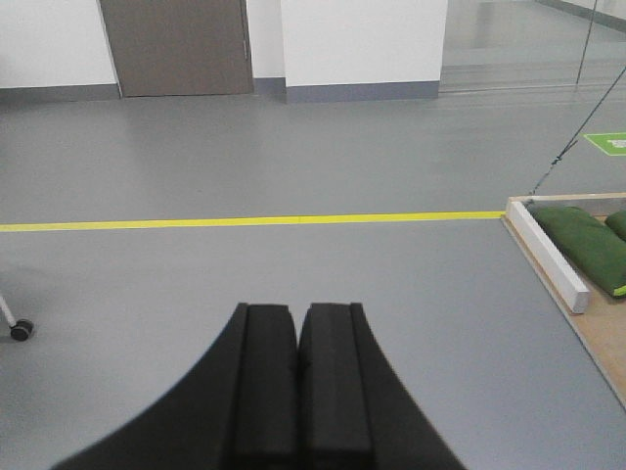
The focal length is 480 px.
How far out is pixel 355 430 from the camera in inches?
3.43

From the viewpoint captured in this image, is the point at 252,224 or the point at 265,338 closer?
the point at 265,338

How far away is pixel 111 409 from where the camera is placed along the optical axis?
1151 mm

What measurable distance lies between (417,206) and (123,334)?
1.149 m

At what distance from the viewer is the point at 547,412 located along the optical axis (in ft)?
3.557

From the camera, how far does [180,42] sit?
3.146 meters

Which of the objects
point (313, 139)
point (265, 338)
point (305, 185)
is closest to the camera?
point (265, 338)

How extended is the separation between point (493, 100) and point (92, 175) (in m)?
2.274

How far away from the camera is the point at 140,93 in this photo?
3321 millimetres

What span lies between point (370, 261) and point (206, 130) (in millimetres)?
1506

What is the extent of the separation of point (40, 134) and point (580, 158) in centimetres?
284.2

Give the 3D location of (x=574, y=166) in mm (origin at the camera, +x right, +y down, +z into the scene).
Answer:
(1192, -199, 2130)

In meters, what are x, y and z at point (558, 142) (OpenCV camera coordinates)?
(1.233, -0.336, 2.336)

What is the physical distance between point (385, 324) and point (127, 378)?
2.271 feet

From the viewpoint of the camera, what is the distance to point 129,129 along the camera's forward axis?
9.193ft

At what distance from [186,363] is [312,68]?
2.162 meters

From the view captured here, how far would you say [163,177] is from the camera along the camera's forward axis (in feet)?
7.345

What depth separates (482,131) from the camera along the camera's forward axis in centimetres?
249.4

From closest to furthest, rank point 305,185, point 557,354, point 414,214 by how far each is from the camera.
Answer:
point 557,354, point 414,214, point 305,185

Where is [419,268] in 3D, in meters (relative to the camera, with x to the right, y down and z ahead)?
(0.377, 0.181, 1.555)

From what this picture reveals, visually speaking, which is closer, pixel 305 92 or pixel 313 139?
pixel 313 139

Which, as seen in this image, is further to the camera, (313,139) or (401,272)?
(313,139)

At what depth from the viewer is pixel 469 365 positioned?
47.61 inches
